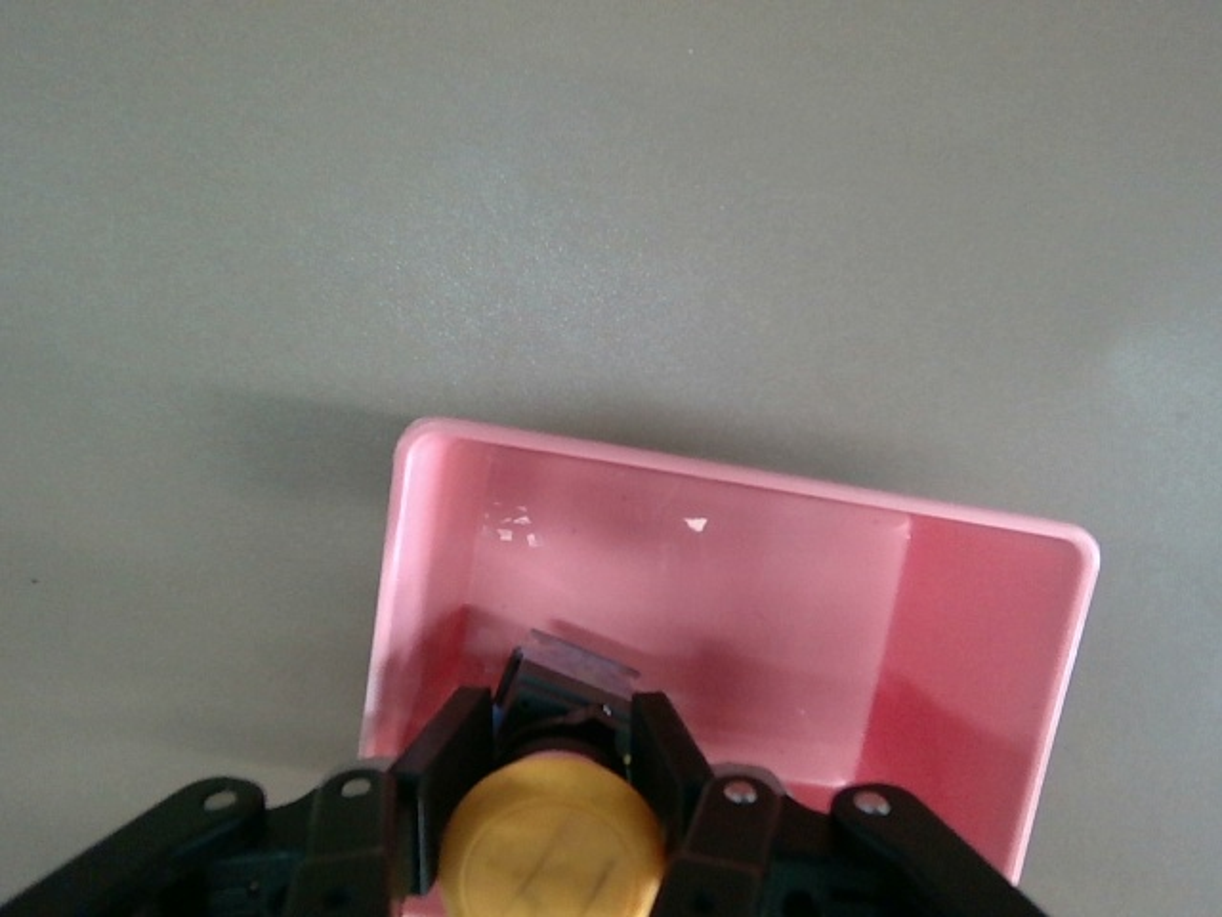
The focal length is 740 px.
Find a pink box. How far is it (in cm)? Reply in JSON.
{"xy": [837, 635], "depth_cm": 22.2}
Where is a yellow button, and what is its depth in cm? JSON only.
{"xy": [554, 835], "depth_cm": 12.3}
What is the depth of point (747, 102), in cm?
20.4
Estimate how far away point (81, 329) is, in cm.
20.6
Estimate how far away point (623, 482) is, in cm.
21.4
